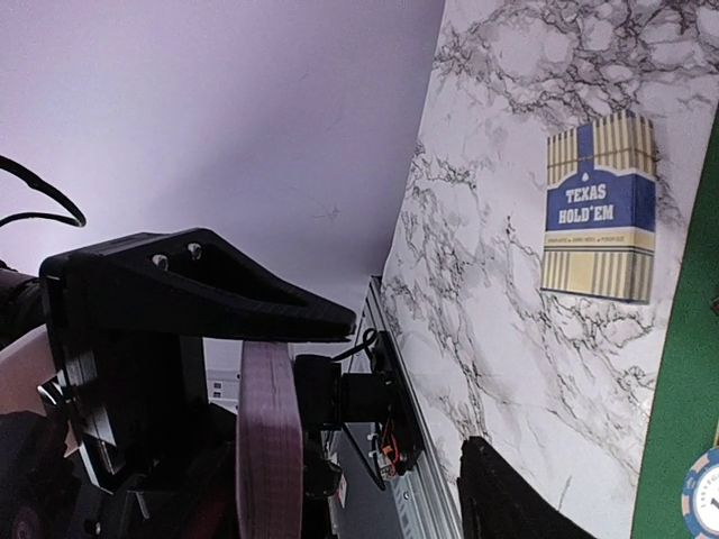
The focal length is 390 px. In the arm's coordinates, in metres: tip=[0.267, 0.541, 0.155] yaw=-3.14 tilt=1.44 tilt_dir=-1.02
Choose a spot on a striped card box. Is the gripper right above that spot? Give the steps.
Striped card box: at (602, 165)
Going straight down, the gripper lands at: (354, 462)
Gap right in the image ≈ 0.029 m
Gap up in the image ≈ 0.117 m
Image right, in the arm's axes = (cos(yaw), sin(yaw)) = (cos(-3.14), sin(-3.14)) = (-1.000, -0.002)
Image up, in the arm's axes = (-sin(yaw), cos(yaw)) = (0.002, -1.000)
Move = gap right · image right + gap up · image up = 0.029 · (-1.000, -0.002) + 0.117 · (0.002, -1.000) = (-0.029, -0.117) m
Goal = tip + move = (0.267, 0.541) + (-0.029, -0.117) = (0.238, 0.424) m
Length of the move = √((-0.029)² + (-0.117)²) = 0.121 m
Lined up (within 0.02 m)? 0.121 ≥ 0.02, so no
